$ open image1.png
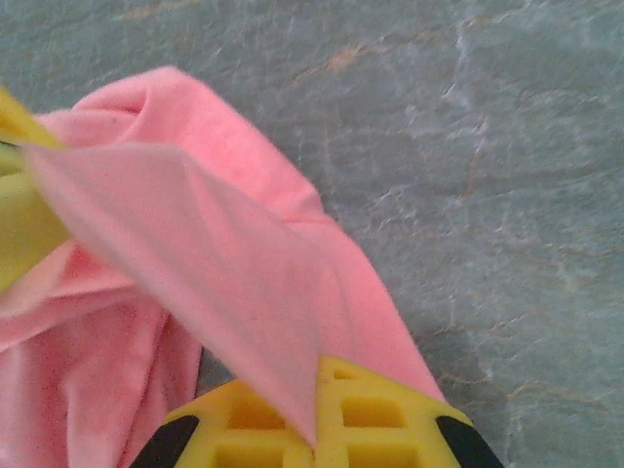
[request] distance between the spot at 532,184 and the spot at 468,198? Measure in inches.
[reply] 1.0
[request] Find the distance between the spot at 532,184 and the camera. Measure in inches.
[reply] 6.3
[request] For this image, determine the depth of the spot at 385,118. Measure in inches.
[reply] 7.4
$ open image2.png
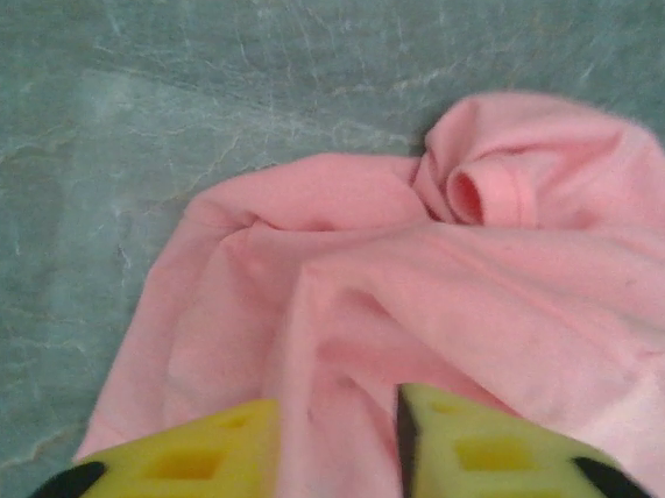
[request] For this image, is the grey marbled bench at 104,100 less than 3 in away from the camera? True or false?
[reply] False.
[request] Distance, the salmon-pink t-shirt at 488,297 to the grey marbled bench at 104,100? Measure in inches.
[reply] 6.8
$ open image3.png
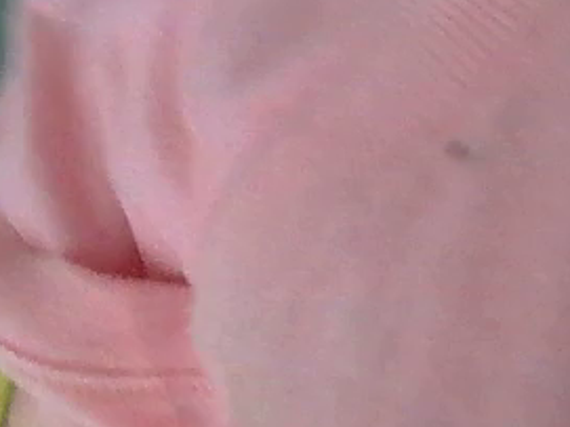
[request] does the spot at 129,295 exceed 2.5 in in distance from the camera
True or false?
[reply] True.
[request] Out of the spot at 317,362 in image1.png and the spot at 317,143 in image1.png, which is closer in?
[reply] spot at 317,362 in image1.png
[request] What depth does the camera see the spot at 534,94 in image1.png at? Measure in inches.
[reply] 6.7
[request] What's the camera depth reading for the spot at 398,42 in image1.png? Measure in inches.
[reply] 7.9
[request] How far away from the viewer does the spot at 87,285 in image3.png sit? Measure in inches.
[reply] 5.6
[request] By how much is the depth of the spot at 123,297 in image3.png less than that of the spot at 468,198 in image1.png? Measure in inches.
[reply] 0.9
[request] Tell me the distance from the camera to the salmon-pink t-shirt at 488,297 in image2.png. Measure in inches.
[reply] 6.6
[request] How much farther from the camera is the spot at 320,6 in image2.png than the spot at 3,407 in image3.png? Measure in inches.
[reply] 1.6
